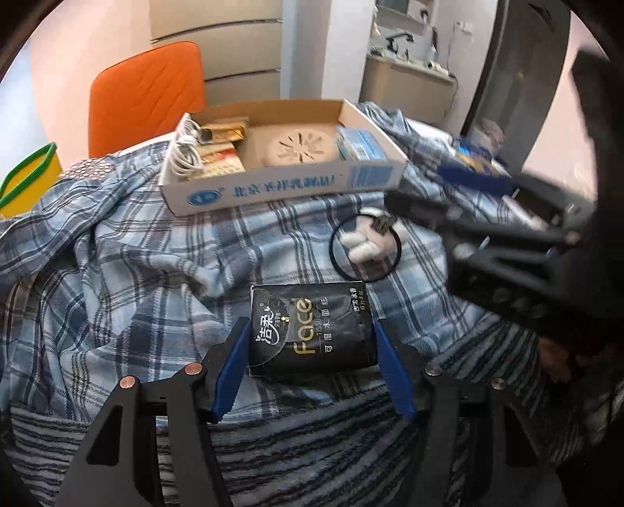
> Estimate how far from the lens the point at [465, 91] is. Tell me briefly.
The point at [465, 91] sits about 1191 mm away.
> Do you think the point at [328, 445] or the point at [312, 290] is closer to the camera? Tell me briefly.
The point at [328, 445] is the nearer one.
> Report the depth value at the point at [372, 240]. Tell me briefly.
Approximately 171 mm.
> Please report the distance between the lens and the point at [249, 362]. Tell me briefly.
I'd estimate 103 mm.
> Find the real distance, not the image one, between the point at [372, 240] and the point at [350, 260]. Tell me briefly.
24 mm or so.
